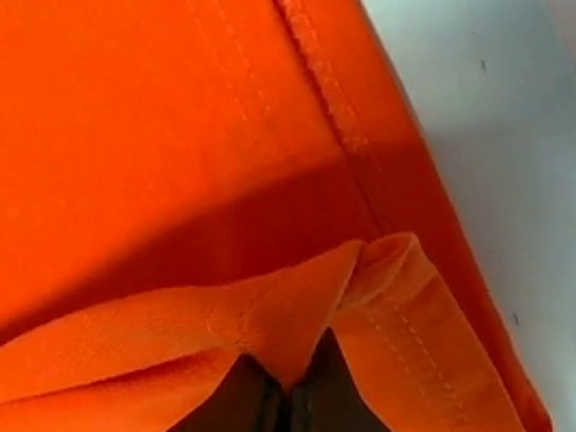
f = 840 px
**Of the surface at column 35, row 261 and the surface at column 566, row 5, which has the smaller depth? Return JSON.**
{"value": "surface at column 566, row 5"}

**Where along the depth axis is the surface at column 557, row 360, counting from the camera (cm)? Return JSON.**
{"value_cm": 21.1}

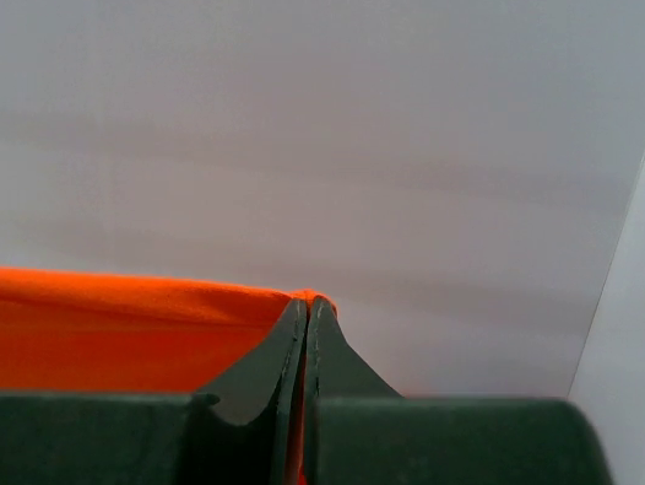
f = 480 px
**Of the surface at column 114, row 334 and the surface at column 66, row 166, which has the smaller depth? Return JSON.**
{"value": "surface at column 114, row 334"}

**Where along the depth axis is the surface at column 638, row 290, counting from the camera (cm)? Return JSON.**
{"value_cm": 60.5}

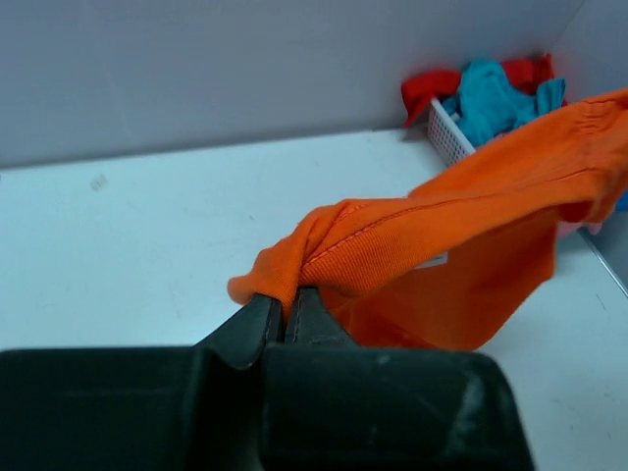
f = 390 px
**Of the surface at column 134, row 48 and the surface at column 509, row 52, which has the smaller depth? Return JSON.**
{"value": "surface at column 134, row 48"}

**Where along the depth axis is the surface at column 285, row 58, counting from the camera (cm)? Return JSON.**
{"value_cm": 61.8}

